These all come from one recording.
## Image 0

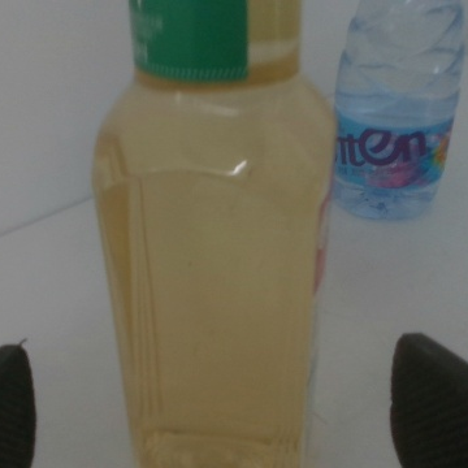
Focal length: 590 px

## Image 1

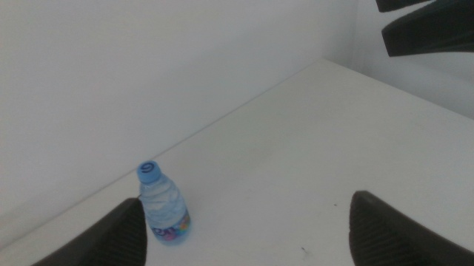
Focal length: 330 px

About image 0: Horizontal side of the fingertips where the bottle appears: right
